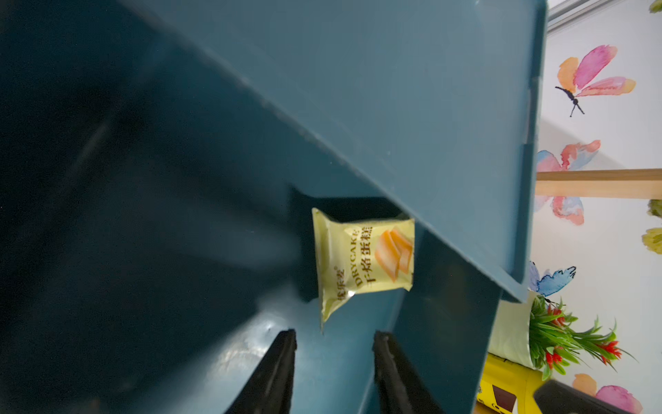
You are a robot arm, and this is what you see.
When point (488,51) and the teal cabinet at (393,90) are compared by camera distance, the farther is point (488,51).
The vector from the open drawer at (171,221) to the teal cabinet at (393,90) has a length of 8.6 cm.
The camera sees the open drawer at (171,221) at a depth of 8.5 cm.
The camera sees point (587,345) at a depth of 30.6 cm.
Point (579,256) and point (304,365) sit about 56.6 cm from each other.
